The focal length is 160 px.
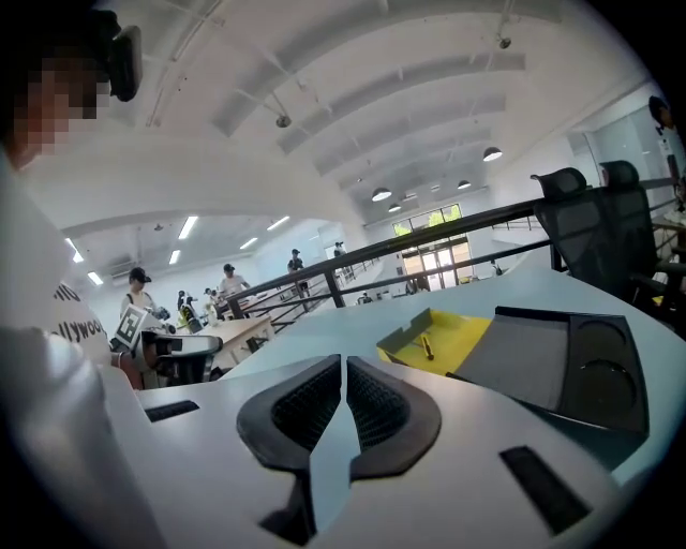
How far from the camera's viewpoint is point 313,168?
3928 millimetres

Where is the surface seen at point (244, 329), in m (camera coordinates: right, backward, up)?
(-0.715, -1.041, -0.388)

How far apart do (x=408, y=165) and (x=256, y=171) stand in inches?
172.10

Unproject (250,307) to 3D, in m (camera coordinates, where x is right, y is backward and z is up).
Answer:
(-1.272, -2.017, -0.423)

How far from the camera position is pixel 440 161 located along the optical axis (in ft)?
13.57

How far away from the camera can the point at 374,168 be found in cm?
436.9

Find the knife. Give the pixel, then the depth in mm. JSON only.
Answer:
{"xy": [426, 345], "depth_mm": 332}

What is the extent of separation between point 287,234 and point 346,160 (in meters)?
3.23

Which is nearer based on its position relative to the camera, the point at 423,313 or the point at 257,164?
the point at 423,313

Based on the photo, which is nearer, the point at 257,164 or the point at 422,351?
the point at 422,351

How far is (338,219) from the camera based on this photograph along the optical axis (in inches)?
195.07

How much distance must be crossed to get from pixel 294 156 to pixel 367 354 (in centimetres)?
442.0

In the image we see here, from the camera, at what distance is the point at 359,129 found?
2.91 metres

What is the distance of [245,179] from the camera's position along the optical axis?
2.35 meters

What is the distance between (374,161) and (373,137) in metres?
0.86

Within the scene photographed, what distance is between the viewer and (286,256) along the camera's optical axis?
5.60 meters

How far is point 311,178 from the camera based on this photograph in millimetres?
3893

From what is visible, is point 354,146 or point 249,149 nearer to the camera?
point 249,149
